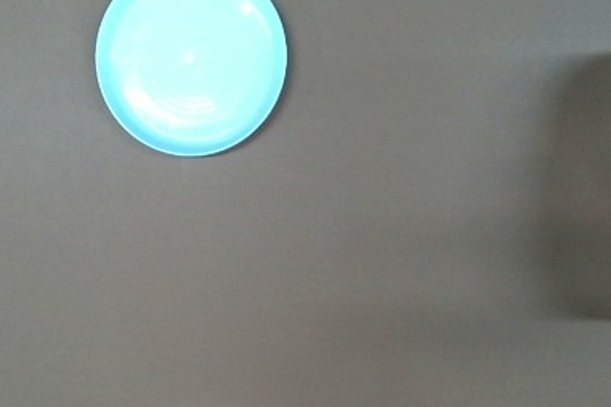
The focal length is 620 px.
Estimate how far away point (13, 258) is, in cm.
65.8
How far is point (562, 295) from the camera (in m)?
0.617
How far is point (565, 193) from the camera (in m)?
0.603
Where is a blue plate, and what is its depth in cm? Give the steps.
Location: (191, 39)
Opposite edges: (95, 57), (286, 57)
Apparent size = 286 - 95 = 191 px
True size ~ 18.6 cm
Depth = focal length * true size / apparent size = 620 * 18.6 / 191 = 60.4 cm
